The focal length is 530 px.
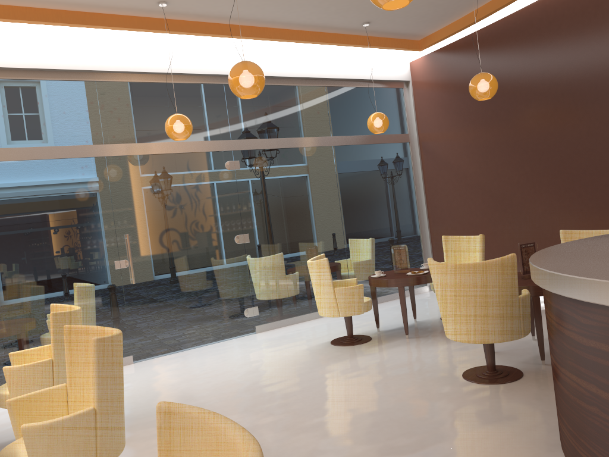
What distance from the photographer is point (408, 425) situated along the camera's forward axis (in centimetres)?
356

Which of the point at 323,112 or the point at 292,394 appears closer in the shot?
the point at 292,394

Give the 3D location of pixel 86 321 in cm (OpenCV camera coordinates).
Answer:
(-252, 107, 609)

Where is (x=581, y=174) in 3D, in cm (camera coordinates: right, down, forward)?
(331, -65, 631)

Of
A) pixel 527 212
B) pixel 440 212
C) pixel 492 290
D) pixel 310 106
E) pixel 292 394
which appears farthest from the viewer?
pixel 440 212

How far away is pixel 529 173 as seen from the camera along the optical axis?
6.99 metres

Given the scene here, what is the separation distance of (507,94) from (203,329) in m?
5.12

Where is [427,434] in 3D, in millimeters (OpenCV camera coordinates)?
(789, 1324, 3389)

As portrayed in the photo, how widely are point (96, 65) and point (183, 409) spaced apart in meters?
5.73

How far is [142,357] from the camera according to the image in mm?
6391

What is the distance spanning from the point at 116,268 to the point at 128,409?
210cm

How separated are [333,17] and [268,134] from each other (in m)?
1.76

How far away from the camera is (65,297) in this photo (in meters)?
5.99

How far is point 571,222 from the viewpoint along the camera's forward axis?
6522 mm

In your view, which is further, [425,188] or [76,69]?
[425,188]

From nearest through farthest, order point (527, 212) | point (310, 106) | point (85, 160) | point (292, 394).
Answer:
1. point (292, 394)
2. point (85, 160)
3. point (527, 212)
4. point (310, 106)

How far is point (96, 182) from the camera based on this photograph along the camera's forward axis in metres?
6.21

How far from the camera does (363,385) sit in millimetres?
4485

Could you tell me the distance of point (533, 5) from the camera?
261 inches

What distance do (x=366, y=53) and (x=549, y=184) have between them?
133 inches

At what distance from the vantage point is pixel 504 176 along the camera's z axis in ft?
24.2

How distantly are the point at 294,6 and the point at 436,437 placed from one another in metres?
5.06

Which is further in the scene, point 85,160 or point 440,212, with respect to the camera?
point 440,212
